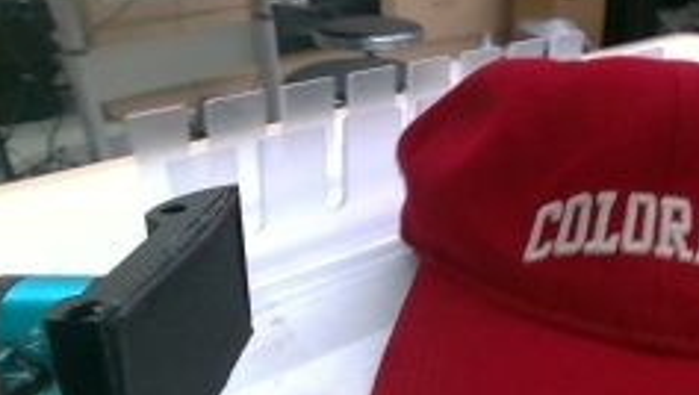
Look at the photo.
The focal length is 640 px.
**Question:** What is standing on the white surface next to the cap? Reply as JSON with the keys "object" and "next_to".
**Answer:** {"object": "translucent panel with slots along its top", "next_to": "cap"}

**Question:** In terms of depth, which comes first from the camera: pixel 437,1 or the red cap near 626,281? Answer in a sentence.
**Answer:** Comparing pixel 437,1 with the red cap near 626,281, the nearer to the camera is the red cap near 626,281.

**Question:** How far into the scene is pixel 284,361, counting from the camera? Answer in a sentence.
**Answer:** The z-distance from the camera to pixel 284,361 is 242 millimeters.

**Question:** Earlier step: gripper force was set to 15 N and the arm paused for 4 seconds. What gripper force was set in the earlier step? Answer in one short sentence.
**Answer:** The gripper force was set to 15 N.

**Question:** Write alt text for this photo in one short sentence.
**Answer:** A red cap with white lettering sits by a notched translucent panel, with a black gripper part at the left.

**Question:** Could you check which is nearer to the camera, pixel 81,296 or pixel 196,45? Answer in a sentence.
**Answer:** Between pixel 81,296 and pixel 196,45, the one closer to the camera is pixel 81,296.

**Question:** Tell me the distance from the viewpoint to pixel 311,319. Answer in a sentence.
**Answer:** The estimated depth of pixel 311,319 from the camera is 264 millimeters.

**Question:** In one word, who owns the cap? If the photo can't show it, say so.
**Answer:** Unknown

